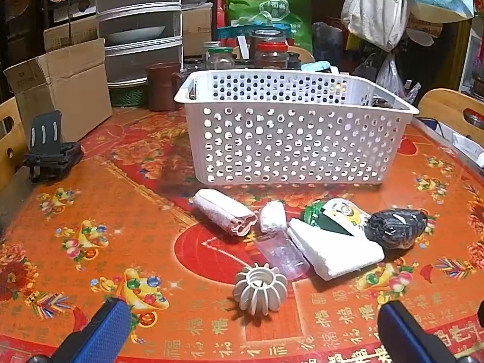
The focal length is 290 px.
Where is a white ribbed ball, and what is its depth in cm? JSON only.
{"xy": [261, 291], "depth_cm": 21.6}
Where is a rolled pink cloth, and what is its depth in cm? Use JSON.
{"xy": [224, 213], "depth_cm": 30.0}
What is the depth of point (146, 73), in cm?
59.2
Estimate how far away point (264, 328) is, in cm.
22.7
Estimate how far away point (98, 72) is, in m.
0.53
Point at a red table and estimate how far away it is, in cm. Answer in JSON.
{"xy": [25, 219], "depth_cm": 31.8}
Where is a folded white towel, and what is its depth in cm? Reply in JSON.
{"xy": [336, 248], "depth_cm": 26.1}
